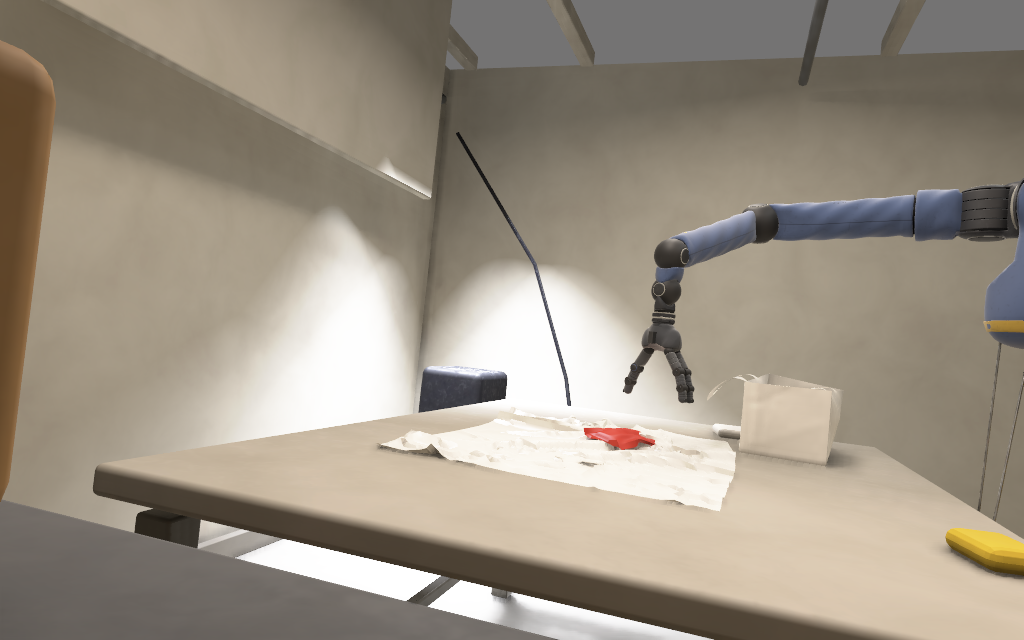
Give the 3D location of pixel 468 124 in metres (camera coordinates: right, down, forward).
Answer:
(-0.289, -1.297, 4.450)

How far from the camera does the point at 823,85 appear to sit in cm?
376.6

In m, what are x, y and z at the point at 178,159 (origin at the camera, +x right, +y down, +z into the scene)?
(-1.225, -0.590, 2.464)

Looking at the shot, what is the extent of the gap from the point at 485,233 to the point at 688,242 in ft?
8.908

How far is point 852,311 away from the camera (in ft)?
11.978

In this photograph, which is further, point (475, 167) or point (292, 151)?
point (475, 167)

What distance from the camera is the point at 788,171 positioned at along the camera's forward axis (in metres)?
3.798

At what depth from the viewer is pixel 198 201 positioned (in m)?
2.570

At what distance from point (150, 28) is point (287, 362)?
1.627 meters

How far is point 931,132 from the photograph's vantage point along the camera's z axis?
11.749 ft

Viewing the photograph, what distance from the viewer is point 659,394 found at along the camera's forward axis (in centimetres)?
395.1

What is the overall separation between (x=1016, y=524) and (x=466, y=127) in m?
3.807

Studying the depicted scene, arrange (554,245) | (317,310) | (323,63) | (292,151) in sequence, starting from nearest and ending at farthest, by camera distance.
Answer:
1. (323,63)
2. (292,151)
3. (317,310)
4. (554,245)

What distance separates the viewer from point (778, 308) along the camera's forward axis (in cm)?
377.1

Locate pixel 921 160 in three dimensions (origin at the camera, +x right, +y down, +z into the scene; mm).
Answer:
(2191, -853, 3588)

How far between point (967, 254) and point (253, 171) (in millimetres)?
3540

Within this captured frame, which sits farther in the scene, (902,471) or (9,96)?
(902,471)

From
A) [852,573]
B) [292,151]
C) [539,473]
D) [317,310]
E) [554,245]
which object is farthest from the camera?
[554,245]

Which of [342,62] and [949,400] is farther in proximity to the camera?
[949,400]

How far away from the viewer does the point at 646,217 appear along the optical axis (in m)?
4.038

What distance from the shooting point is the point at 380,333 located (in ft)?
12.992

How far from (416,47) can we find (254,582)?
11.250 feet

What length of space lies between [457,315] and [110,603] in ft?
13.601
